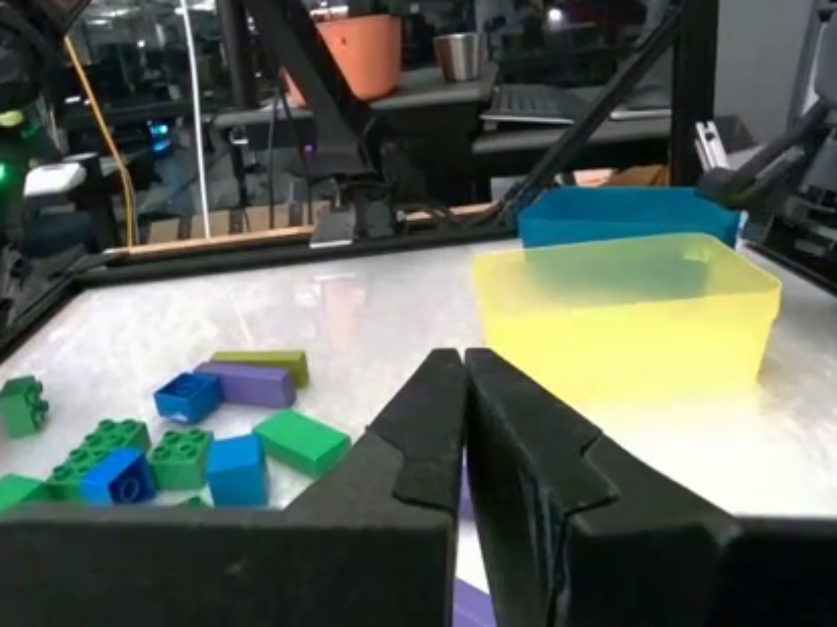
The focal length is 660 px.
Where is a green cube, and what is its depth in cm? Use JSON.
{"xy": [304, 443], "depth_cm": 39.2}
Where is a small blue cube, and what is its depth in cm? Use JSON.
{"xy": [237, 456], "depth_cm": 36.8}
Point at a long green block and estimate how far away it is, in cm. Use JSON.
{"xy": [21, 484], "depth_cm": 36.0}
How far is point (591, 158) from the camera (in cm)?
104.8
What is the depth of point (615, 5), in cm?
338.2
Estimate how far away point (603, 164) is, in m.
1.05
